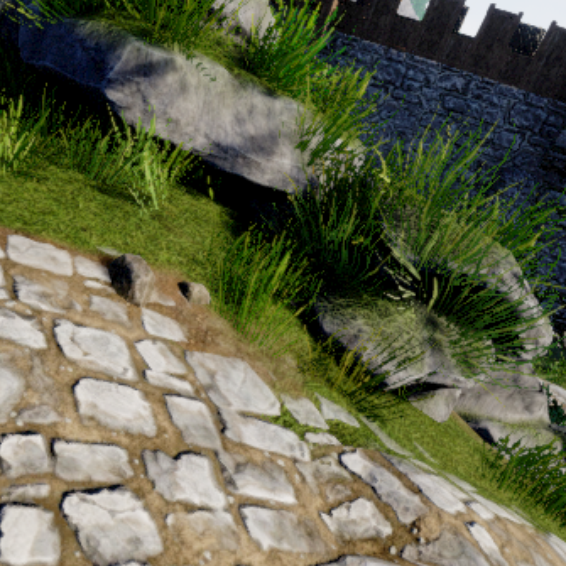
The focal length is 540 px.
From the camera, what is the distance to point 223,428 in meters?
2.37

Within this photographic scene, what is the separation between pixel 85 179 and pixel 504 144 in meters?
20.0

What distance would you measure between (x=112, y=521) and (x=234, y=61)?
3.93 metres

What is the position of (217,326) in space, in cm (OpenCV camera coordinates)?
(-40, 25, 311)

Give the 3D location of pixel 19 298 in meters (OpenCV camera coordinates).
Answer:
(-1.14, 0.06, 2.19)

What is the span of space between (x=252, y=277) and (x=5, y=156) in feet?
5.62

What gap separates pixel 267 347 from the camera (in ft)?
11.0

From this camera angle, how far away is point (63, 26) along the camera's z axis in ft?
12.9

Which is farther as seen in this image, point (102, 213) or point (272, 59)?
point (272, 59)

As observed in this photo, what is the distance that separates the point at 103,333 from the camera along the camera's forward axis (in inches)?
93.6

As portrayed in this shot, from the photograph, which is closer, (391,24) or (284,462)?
(284,462)

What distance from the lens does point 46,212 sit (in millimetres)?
2970

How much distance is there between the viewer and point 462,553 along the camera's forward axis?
7.78 feet

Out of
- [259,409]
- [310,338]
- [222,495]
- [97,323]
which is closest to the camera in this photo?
[222,495]

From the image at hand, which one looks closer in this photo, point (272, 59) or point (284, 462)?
point (284, 462)

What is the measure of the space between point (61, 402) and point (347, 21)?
832 inches

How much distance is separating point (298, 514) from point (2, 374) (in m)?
1.26

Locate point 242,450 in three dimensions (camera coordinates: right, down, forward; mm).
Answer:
(-189, 703, 2324)

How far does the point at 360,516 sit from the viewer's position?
2422mm

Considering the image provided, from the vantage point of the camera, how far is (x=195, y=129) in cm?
415

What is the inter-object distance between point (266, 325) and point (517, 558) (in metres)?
1.74

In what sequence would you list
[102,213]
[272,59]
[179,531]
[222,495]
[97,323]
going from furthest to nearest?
[272,59]
[102,213]
[97,323]
[222,495]
[179,531]

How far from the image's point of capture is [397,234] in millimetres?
4447
